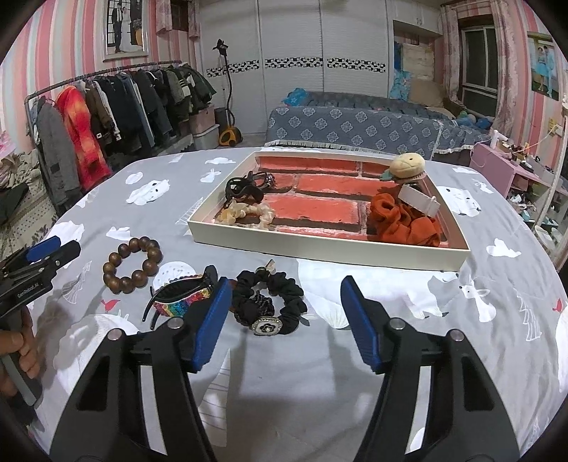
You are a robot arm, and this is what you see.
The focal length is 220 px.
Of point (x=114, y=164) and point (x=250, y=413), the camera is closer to point (x=250, y=413).
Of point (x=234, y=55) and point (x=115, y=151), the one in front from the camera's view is point (x=115, y=151).
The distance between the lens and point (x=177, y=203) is 349mm.
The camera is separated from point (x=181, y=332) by 65mm.
